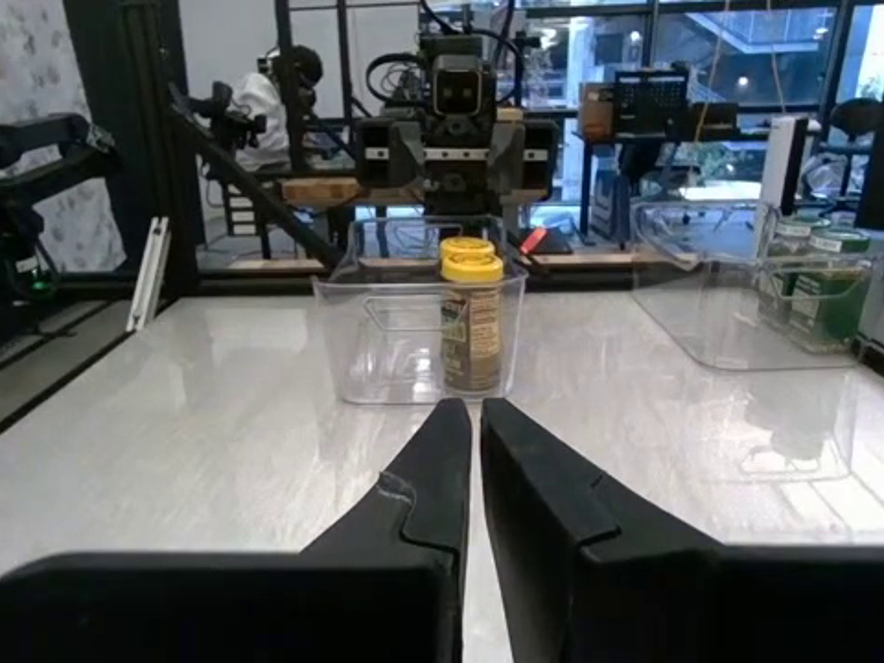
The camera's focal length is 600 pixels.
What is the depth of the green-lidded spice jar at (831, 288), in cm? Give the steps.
Actual span ≈ 11.0 cm
Edge pixels: (816, 352), (845, 231)
Span in the image = sqrt((845 - 816)^2 + (352 - 231)^2) = 124 px
Depth = focal length * actual span / span in the image = 600 * 11.0 / 124 = 53.2 cm
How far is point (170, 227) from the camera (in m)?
0.742
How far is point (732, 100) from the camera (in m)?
3.378
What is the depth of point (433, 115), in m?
0.518
